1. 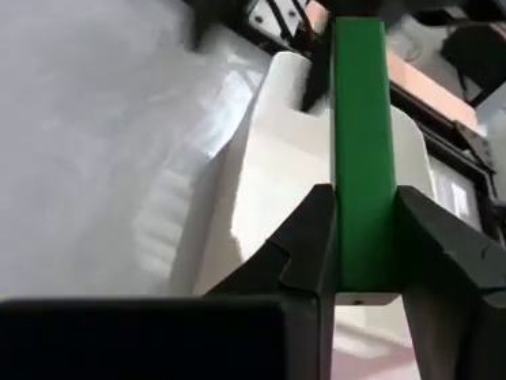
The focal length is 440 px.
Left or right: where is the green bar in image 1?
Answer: Right
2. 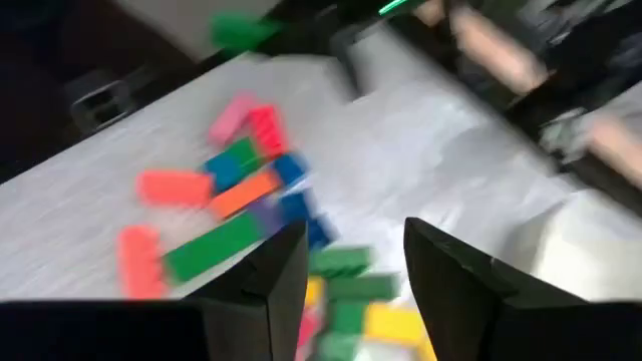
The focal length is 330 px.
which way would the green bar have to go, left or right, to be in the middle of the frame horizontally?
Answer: Right
